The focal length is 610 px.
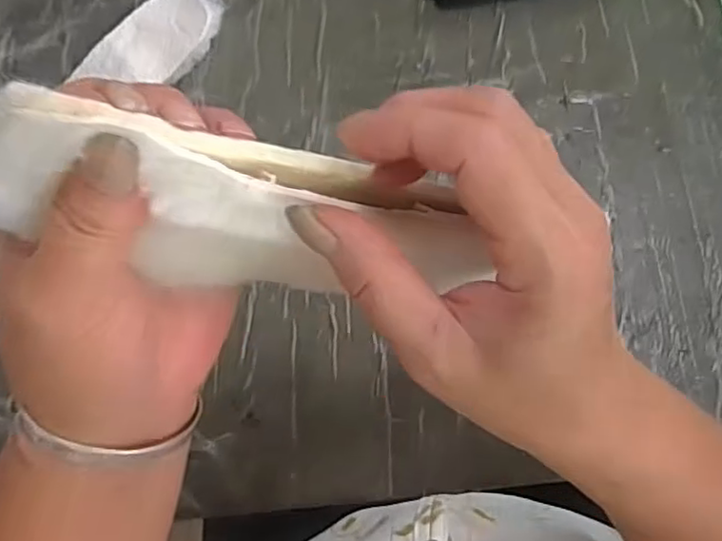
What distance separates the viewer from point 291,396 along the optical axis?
18.20 inches

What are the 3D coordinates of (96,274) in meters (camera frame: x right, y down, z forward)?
(-0.072, 0.000, 0.196)

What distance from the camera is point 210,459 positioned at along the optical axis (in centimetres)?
47.1

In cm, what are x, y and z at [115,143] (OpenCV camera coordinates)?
(-6.0, -3.3, 17.5)

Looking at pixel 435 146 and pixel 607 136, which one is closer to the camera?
pixel 435 146

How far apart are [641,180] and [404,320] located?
335 mm

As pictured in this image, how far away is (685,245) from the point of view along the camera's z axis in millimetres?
415

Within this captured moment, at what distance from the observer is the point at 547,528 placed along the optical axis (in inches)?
12.21

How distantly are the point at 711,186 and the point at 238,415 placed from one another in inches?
15.19

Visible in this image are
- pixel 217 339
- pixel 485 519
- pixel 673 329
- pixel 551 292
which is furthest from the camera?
pixel 673 329

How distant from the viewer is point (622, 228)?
0.434 meters

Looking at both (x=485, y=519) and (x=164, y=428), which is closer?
(x=164, y=428)

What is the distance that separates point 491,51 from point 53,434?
405 mm

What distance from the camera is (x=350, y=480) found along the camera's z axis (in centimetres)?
44.0

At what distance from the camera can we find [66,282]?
0.643 feet

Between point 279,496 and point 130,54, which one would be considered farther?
point 130,54

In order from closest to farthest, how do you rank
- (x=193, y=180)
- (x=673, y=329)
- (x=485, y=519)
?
(x=193, y=180) < (x=485, y=519) < (x=673, y=329)

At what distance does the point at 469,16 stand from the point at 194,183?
0.398m

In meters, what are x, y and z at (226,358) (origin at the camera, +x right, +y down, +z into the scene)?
(-0.090, 0.062, 0.480)

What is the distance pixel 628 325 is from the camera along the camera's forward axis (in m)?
0.415

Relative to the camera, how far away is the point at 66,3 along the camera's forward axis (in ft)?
1.965

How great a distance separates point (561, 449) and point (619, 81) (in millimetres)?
364

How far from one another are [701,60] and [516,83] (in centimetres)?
15.2
